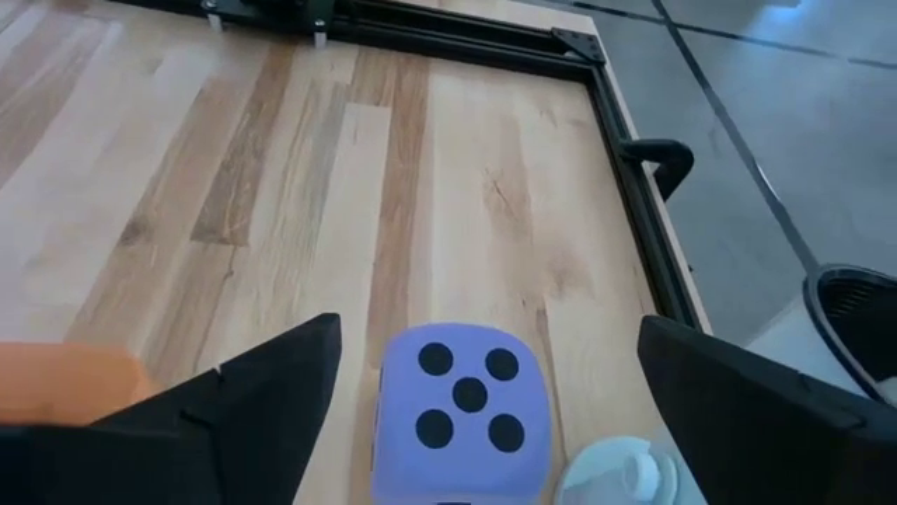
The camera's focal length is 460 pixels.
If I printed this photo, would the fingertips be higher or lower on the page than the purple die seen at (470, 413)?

higher

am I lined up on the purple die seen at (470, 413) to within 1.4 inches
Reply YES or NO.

NO

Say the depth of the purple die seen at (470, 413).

8.1 inches

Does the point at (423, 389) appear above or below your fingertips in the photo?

below

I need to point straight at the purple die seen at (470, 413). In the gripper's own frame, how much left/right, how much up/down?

0.1 inches to the left, then 3.3 inches down

